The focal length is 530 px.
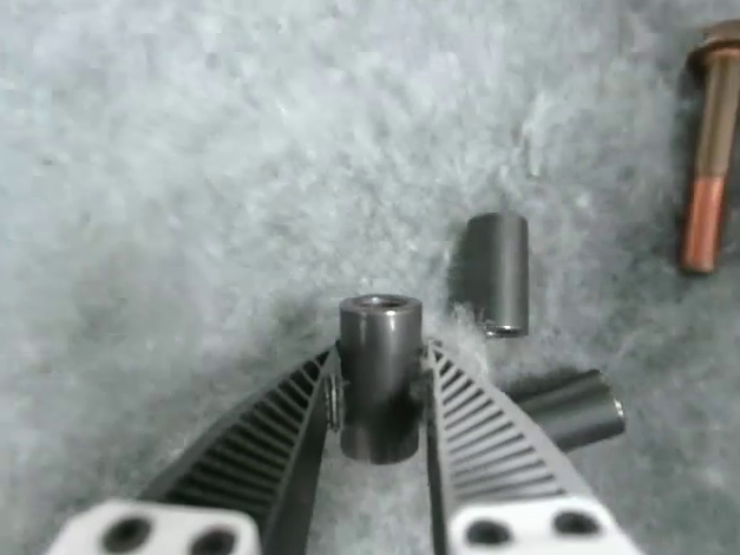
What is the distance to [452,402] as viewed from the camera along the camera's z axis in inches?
4.19

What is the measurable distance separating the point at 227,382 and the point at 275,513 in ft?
0.337

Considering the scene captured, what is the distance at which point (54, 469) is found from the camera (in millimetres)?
182

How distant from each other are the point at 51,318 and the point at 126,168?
64 mm

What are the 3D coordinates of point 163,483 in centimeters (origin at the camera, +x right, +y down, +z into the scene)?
(-3.3, 3.3, 8.4)

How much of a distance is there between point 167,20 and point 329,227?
0.128m

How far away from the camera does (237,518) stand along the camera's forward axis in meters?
0.073

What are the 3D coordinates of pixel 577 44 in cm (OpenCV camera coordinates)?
(7.1, -8.0, 18.3)

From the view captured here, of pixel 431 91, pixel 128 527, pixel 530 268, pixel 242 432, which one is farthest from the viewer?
pixel 431 91

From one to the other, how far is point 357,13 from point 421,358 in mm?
147

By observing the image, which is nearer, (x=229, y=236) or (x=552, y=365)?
(x=552, y=365)

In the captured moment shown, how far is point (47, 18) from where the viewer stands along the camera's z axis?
0.251m

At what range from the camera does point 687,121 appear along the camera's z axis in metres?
0.166

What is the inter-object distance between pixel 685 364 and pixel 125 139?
215 millimetres

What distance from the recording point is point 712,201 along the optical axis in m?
0.150

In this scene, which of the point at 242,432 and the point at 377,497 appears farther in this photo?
the point at 377,497

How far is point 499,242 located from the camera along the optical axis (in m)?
0.155

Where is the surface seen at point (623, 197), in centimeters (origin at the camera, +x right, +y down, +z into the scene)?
(7.8, -2.5, 16.4)

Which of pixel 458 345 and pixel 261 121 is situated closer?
pixel 458 345

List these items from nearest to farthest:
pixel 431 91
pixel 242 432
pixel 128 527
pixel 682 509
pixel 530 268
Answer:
pixel 128 527 < pixel 242 432 < pixel 682 509 < pixel 530 268 < pixel 431 91

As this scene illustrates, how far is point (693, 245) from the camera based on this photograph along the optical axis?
0.150 meters

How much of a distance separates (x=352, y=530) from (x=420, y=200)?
0.345 feet

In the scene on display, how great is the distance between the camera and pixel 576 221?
6.51 inches
